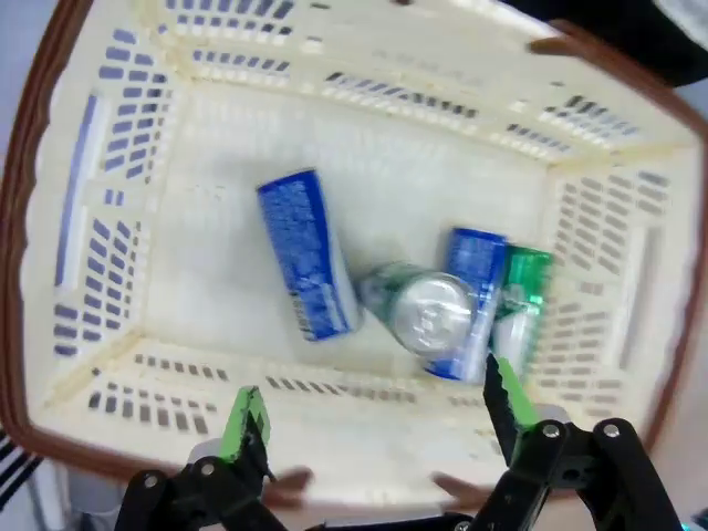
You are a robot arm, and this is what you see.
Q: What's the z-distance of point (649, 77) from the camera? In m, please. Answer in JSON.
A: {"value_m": 0.163}
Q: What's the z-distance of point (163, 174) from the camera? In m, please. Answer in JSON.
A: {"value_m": 0.310}
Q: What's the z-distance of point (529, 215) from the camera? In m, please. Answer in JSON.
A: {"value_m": 0.371}
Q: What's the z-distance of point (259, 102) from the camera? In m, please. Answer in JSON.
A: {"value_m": 0.323}
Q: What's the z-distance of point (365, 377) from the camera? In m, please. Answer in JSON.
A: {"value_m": 0.353}
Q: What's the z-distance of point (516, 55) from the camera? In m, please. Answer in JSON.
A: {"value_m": 0.183}
